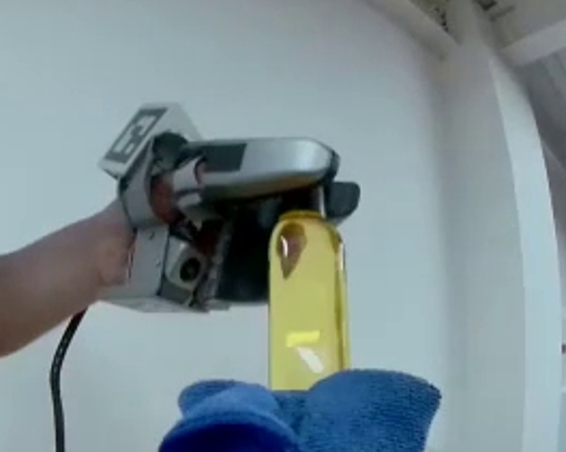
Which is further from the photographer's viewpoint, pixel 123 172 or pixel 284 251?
pixel 123 172

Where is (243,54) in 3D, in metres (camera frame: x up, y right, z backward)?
(0.500, -0.117, -0.970)

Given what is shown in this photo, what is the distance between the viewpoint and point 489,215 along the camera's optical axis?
1170 millimetres

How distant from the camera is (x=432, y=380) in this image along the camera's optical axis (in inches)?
37.70

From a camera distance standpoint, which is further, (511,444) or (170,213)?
(511,444)

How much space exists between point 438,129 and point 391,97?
0.291m

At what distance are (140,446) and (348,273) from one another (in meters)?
0.685

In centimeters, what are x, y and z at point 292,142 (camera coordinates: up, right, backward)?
(4.6, 0.5, -18.6)

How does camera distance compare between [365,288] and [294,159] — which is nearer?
[294,159]

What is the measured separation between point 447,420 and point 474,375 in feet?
0.683

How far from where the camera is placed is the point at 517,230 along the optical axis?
1066mm

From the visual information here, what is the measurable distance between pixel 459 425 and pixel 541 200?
1093 mm

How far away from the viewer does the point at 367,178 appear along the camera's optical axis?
1.062 metres

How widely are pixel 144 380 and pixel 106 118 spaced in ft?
1.879

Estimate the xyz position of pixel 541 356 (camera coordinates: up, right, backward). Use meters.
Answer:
(-0.435, 1.015, -0.962)

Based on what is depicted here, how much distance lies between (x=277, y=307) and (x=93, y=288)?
0.158 m

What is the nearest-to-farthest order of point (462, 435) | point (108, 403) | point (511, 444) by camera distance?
point (108, 403) < point (511, 444) < point (462, 435)

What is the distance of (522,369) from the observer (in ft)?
2.894

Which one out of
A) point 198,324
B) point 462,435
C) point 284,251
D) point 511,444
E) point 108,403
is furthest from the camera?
point 462,435

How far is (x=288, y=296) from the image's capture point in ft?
0.540

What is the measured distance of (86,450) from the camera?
471mm

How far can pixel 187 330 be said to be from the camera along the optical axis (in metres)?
0.654

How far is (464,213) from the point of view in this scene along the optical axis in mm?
1256
